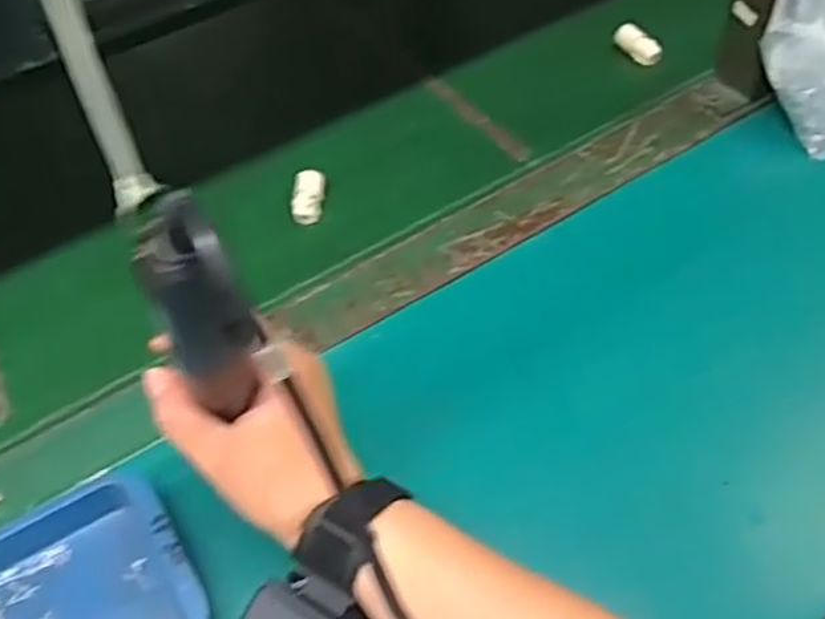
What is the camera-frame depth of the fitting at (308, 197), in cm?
65.7
